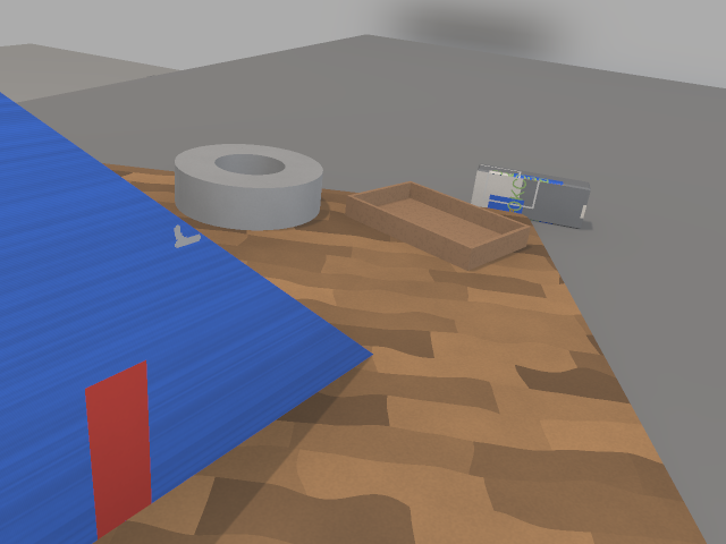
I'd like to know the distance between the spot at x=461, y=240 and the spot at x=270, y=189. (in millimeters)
86 millimeters

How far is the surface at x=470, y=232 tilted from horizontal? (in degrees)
0°

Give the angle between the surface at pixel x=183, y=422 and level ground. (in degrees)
90°

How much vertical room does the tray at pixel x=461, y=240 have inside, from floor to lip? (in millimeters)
8 millimeters

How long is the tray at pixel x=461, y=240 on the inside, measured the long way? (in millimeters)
67 millimeters

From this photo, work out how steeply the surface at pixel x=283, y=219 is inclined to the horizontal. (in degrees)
90°

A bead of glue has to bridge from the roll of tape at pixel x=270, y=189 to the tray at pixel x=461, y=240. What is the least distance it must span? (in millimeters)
12 millimeters

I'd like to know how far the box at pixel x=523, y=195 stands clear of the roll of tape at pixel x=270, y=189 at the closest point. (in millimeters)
82 millimeters

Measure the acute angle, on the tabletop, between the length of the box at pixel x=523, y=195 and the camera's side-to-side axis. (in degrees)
14°

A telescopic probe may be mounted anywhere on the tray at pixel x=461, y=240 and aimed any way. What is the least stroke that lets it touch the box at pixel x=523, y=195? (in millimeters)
24 millimeters

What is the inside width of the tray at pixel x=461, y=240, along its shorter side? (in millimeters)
42 millimeters

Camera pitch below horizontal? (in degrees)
25°

